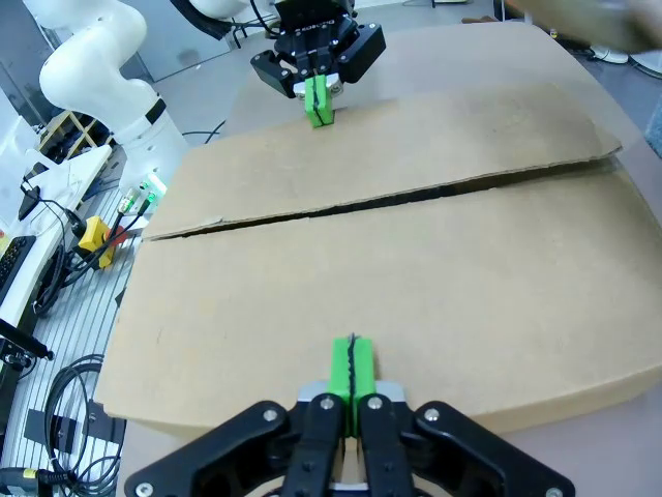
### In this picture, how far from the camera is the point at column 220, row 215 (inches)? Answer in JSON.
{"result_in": 9.6}

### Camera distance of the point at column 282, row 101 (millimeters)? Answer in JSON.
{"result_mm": 533}

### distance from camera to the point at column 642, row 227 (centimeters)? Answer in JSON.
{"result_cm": 15.3}

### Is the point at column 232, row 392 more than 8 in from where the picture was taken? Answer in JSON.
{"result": false}

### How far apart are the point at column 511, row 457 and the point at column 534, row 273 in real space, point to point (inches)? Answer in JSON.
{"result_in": 4.5}

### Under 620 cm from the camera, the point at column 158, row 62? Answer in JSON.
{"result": true}

